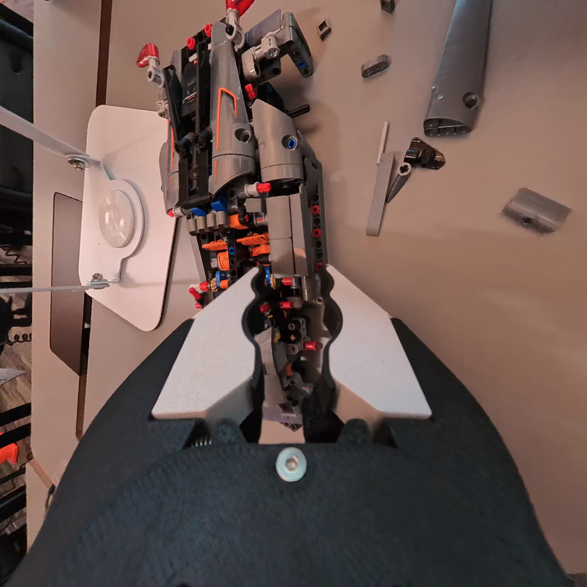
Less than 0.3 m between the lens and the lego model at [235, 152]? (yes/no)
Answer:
Yes.
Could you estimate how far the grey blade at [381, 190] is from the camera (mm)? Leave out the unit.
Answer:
156
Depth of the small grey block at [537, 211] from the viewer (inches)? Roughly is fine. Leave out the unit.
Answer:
5
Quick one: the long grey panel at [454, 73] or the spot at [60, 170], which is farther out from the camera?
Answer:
spot at [60, 170]
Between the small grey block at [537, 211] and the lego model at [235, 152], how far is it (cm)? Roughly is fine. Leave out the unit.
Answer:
16
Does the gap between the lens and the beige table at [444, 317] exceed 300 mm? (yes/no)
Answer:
No.
